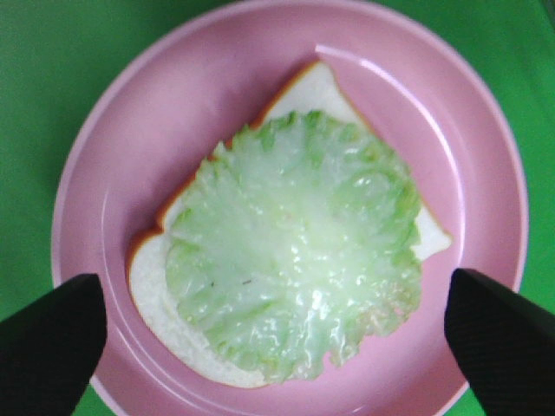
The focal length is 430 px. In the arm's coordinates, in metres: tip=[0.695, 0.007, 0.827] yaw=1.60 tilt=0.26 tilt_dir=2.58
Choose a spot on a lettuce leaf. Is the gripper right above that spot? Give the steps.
Lettuce leaf: at (295, 259)
Going straight down, the gripper lands at: (250, 239)
Gap right in the picture ≈ 0.021 m
Gap up in the picture ≈ -0.010 m
Picture right, in the arm's axes = (cos(yaw), sin(yaw)) = (cos(1.60), sin(1.60)) = (-0.029, 1.000)
Picture up, in the arm's axes = (-sin(yaw), cos(yaw)) = (-1.000, -0.029)
Move = gap right · picture right + gap up · picture up = 0.021 · (-0.029, 1.000) + (-0.010) · (-1.000, -0.029) = (0.009, 0.021) m
Target = tip + move = (0.695, 0.007) + (0.009, 0.021) = (0.704, 0.028) m
Distance to move = √(0.009² + 0.021²) = 0.023 m
Lined up (within 0.02 m)? 0.023 ≥ 0.02, so no
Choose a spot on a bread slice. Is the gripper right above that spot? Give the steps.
Bread slice: at (321, 86)
Going straight down, the gripper lands at: (250, 239)
Gap right in the picture ≈ 0.032 m
Gap up in the picture ≈ 0.067 m
Picture right, in the arm's axes = (cos(yaw), sin(yaw)) = (cos(1.60), sin(1.60)) = (-0.029, 1.000)
Picture up, in the arm's axes = (-sin(yaw), cos(yaw)) = (-1.000, -0.029)
Move = gap right · picture right + gap up · picture up = 0.032 · (-0.029, 1.000) + 0.067 · (-1.000, -0.029) = (-0.068, 0.030) m
Target = tip + move = (0.695, 0.007) + (-0.068, 0.030) = (0.627, 0.037) m
Distance to move = √((-0.068)² + 0.030²) = 0.074 m
Lined up (within 0.02 m)? 0.074 ≥ 0.02, so no
